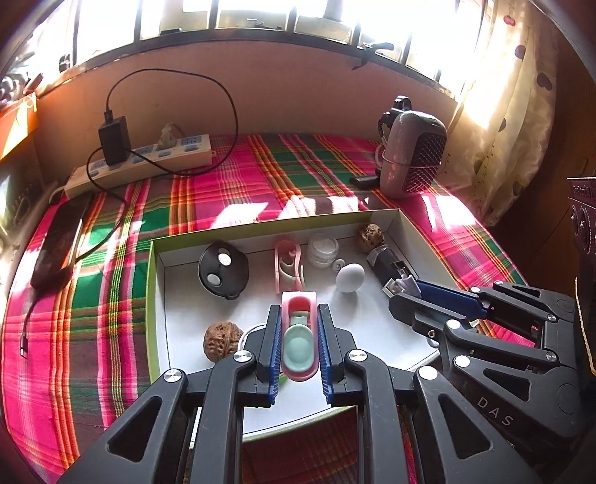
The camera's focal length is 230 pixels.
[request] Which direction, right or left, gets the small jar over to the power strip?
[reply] left
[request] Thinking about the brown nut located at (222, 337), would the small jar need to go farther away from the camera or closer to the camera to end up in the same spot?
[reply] closer
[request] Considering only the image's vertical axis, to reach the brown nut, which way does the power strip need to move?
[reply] down
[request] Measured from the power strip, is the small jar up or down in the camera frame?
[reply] down
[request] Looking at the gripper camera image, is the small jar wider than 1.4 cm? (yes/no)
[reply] Yes
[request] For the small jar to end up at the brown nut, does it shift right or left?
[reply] left
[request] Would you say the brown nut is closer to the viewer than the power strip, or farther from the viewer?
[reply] closer
